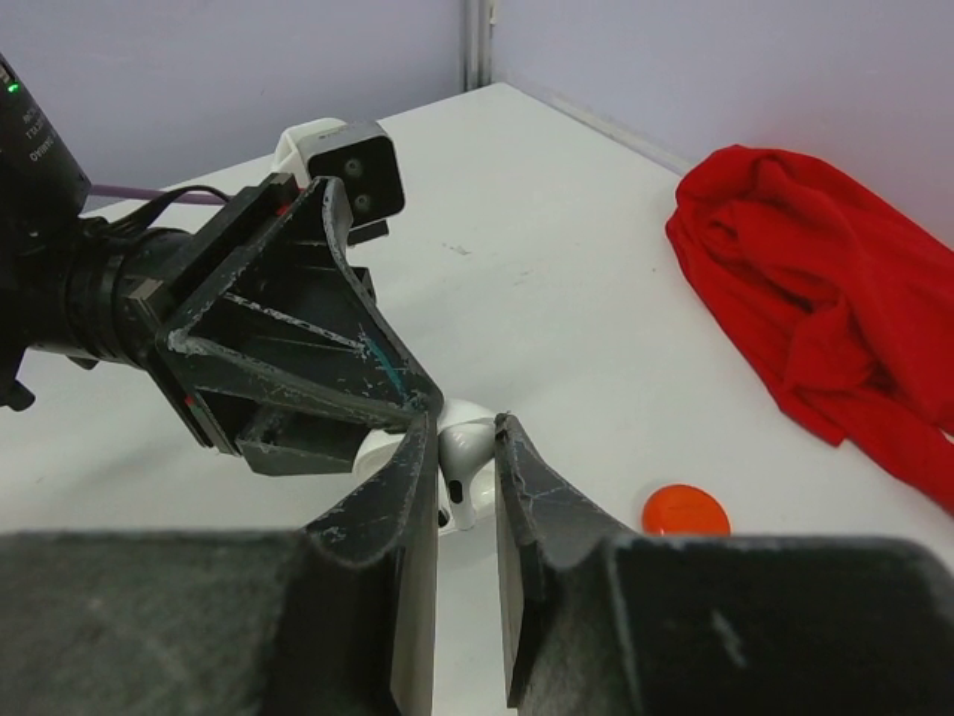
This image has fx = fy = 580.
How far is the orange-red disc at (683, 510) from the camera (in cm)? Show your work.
Physical size ≈ 4.4 cm
Opposite edges: (644, 510), (722, 510)
Size in pixels = 722 - 644 = 78 px
Depth = focal length * physical size / size in pixels = 580 * 4.4 / 78 = 32.7 cm
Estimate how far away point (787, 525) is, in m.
0.35
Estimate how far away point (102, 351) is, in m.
0.22
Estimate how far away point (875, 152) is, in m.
0.46
